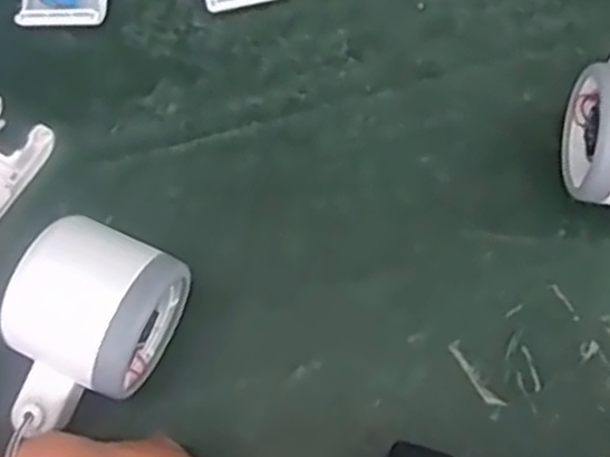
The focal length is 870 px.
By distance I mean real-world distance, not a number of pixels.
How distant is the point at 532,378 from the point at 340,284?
91mm

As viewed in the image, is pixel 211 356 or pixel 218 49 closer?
pixel 211 356

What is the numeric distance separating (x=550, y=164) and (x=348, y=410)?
0.476ft

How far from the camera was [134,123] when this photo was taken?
15.71 inches

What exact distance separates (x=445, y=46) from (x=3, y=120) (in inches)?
8.21

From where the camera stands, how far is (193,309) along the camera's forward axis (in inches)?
14.73

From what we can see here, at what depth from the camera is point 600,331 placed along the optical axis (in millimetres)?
376

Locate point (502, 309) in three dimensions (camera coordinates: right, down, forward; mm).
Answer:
(86, 35, 379)

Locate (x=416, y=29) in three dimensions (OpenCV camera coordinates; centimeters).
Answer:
(5.3, -9.5, 41.4)

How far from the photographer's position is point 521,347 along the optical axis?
0.375 m

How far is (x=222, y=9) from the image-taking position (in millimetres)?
410

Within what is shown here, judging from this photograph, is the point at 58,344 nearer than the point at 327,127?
Yes

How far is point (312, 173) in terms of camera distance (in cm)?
39.3

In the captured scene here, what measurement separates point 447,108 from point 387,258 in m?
0.078

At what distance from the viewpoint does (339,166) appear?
1.294 ft

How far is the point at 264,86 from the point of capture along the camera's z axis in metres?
0.404

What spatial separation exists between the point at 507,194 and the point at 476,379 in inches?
3.36

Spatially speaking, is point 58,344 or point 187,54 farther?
point 187,54

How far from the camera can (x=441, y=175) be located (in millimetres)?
395

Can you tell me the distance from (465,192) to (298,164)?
0.253 feet

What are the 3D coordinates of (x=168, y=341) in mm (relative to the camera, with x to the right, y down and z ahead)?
(-57, 48, 370)
